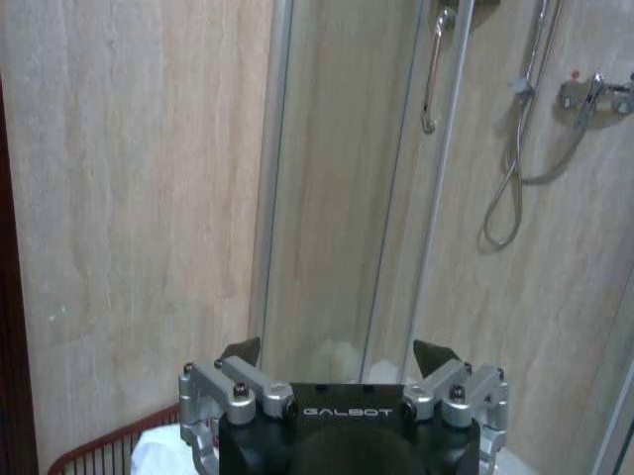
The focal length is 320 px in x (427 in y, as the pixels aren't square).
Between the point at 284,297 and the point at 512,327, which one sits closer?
the point at 284,297

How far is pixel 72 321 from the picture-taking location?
68.4 centimetres

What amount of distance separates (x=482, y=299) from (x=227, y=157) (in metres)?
1.089

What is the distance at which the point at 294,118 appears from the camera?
2.763 ft

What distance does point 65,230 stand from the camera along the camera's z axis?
0.642 meters

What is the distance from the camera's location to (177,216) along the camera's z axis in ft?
2.555

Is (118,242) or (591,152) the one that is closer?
(118,242)

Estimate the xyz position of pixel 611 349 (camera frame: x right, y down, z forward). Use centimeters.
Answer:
(95.6, 27.2, 106.8)

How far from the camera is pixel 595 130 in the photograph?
1.073m

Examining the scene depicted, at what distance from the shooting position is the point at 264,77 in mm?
846

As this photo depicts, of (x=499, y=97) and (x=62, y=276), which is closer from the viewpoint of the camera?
(x=62, y=276)

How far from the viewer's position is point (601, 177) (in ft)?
3.510

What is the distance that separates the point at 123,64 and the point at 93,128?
111 mm

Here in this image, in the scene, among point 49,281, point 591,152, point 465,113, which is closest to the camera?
point 49,281

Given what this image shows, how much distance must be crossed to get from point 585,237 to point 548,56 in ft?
1.622

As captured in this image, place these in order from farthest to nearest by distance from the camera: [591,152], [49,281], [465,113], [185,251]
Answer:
[465,113], [591,152], [185,251], [49,281]

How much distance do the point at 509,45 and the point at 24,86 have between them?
144.3 cm

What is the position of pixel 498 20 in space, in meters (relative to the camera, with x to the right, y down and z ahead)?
(0.684, -0.641, 1.251)

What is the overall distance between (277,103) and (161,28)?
0.290 meters

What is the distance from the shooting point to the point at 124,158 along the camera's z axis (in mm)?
680

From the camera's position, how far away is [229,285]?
91.4 centimetres

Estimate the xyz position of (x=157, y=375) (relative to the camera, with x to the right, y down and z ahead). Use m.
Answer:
(-0.427, 0.262, 0.833)

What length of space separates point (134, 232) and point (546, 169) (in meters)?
1.322
